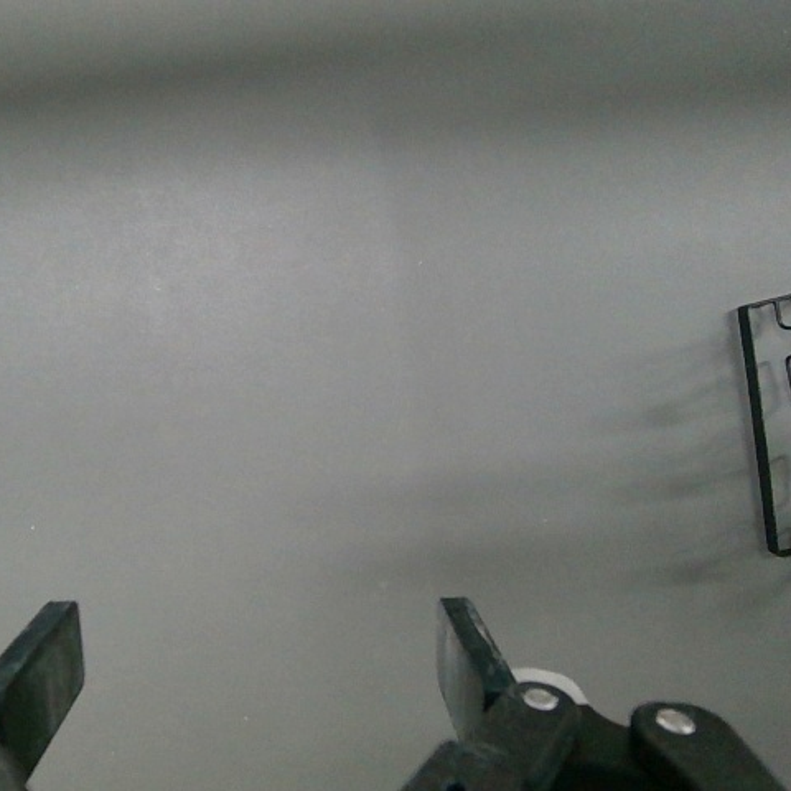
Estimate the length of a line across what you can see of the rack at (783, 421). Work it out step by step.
Actual size ~ 23.1 cm
Opposite edges: (778, 297), (778, 556)
Size in the image = 556 - 297 = 259 px
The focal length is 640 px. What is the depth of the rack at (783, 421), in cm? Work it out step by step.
Distance = focal length * actual size / size in the image = 640 * 23.1 / 259 = 57.1 cm
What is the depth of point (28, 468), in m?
0.585
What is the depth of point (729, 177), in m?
0.543
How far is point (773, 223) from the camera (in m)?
0.545
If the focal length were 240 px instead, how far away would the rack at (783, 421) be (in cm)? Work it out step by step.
Distance = focal length * actual size / size in the image = 240 * 23.1 / 259 = 21.4 cm
